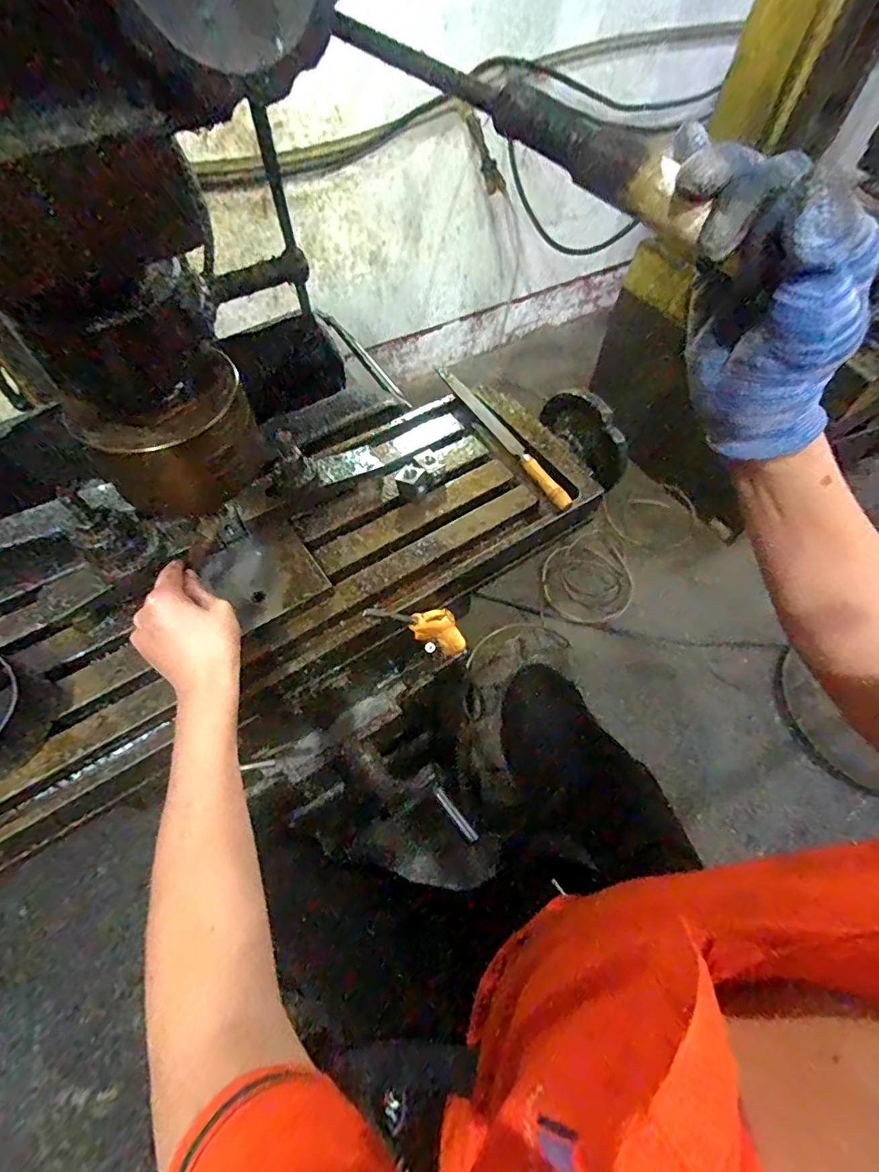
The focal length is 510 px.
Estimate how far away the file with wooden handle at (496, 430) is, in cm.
63.0
